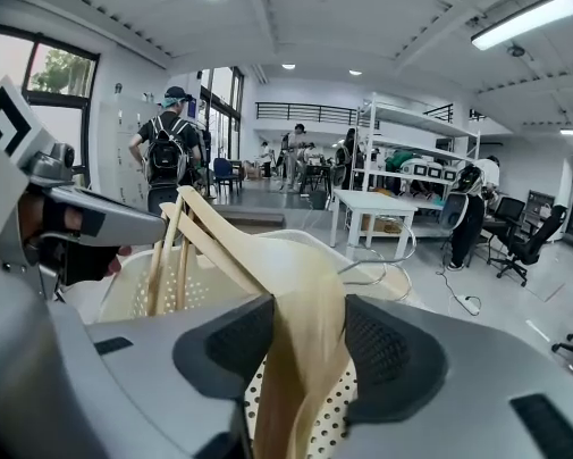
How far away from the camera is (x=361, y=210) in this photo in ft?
4.024

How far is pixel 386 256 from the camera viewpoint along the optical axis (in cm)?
191.0

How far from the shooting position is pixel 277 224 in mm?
2606

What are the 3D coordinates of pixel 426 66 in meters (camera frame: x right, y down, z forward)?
(2.119, -2.539, 1.439)

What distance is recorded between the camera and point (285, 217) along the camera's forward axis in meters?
2.805

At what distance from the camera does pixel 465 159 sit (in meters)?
1.632

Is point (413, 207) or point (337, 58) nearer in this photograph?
point (413, 207)

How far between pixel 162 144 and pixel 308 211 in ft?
7.015

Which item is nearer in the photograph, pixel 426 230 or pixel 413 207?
pixel 413 207

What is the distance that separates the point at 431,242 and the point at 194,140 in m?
3.470

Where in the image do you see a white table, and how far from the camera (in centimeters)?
(376, 206), 124.3 centimeters

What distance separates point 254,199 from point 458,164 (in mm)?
3916

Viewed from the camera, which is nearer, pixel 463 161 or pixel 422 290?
pixel 422 290

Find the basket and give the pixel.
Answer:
(135, 275)

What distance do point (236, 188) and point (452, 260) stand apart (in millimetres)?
4679

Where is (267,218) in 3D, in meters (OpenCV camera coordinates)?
(-0.297, -0.162, 2.637)

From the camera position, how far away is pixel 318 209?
2.809 metres

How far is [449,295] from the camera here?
117.6cm

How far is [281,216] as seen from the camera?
2742mm
